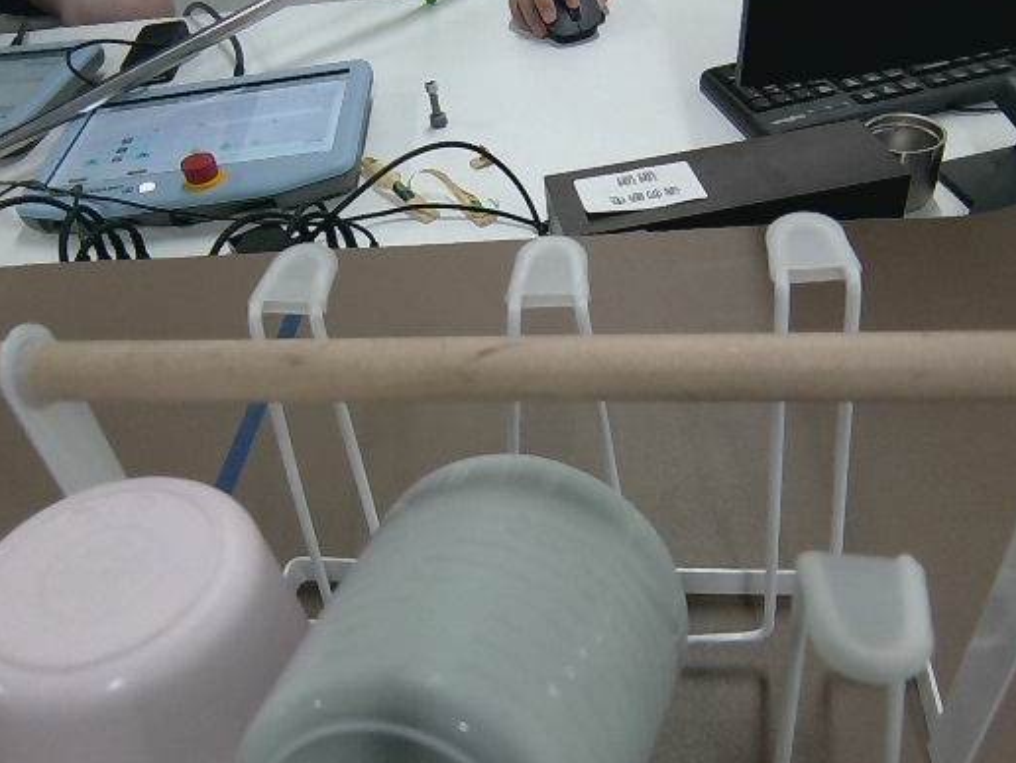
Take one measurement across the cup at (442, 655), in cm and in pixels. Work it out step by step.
True span ≈ 7.3 cm
Edge pixels: (295, 655), (678, 655)
Apparent span = 678 - 295 = 383 px
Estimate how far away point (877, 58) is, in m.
0.55
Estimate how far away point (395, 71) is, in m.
0.95
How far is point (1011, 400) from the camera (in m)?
0.17
